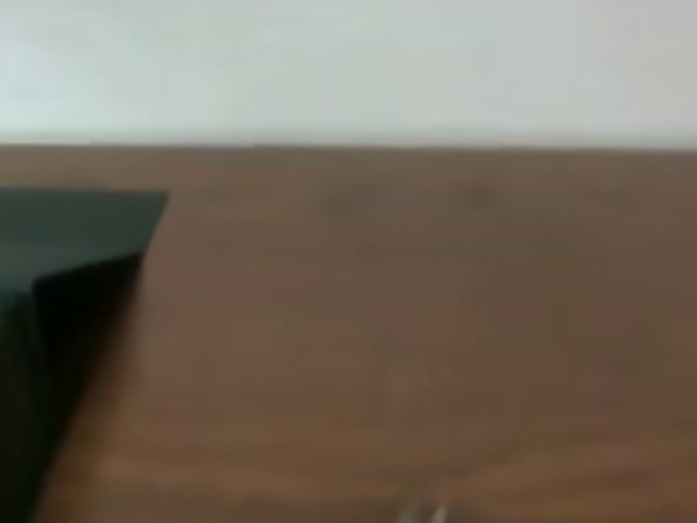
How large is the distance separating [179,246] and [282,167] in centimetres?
12.1

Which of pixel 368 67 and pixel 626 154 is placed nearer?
pixel 368 67

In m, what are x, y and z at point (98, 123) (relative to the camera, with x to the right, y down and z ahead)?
(-0.179, -0.098, 0.576)

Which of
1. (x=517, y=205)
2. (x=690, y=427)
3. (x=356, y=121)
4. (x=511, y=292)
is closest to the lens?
(x=690, y=427)

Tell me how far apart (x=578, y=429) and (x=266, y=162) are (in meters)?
0.302

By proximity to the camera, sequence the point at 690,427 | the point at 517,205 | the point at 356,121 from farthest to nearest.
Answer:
the point at 356,121
the point at 517,205
the point at 690,427

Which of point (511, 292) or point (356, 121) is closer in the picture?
point (511, 292)

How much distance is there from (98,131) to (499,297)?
0.310m

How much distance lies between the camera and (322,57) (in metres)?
0.551

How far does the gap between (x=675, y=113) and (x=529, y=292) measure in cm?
19.6

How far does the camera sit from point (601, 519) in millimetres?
321

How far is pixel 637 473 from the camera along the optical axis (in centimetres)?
34.4

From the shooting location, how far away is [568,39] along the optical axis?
543mm

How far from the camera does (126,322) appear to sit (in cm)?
41.4

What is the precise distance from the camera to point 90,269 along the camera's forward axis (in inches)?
17.70

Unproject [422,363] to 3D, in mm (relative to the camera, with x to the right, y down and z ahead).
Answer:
(34, 48, 397)

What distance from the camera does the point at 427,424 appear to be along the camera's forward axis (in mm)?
361

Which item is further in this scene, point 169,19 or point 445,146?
point 445,146

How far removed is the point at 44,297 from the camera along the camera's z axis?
31.3 cm

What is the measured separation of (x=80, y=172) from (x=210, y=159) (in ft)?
0.299

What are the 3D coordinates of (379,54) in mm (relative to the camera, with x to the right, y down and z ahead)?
(18, -134, 550)

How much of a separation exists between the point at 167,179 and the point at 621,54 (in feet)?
0.989

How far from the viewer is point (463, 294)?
448 millimetres
